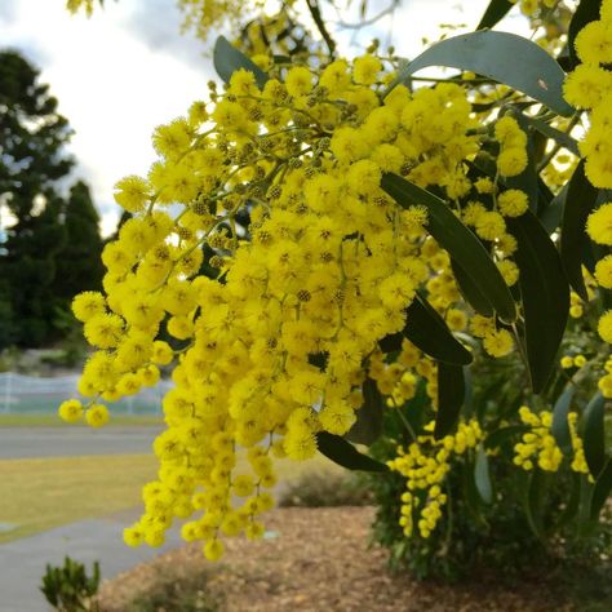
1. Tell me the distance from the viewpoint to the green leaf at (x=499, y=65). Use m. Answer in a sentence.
The distance between the camera and the green leaf at (x=499, y=65) comes out to 0.365 m.
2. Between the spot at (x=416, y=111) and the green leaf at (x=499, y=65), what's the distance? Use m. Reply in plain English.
Straight-line distance, the spot at (x=416, y=111) to the green leaf at (x=499, y=65): 0.031 m.
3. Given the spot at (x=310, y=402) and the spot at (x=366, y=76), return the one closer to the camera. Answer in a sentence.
Looking at the spot at (x=310, y=402) and the spot at (x=366, y=76), the camera sits closer to the spot at (x=310, y=402).
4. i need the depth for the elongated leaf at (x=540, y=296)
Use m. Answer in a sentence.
Relative to the camera, the elongated leaf at (x=540, y=296) sits at a depth of 0.404 m.
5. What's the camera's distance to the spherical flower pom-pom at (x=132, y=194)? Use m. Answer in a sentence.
The distance between the camera and the spherical flower pom-pom at (x=132, y=194) comes out to 0.357 m.
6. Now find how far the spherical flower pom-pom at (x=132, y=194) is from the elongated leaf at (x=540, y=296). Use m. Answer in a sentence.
Taking depth into account, the elongated leaf at (x=540, y=296) and the spherical flower pom-pom at (x=132, y=194) are 0.135 m apart.
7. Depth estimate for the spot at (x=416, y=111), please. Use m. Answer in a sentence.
Looking through the camera, the spot at (x=416, y=111) is about 0.353 m away.
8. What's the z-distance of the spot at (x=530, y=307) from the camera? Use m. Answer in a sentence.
The distance from the camera to the spot at (x=530, y=307) is 0.401 m.
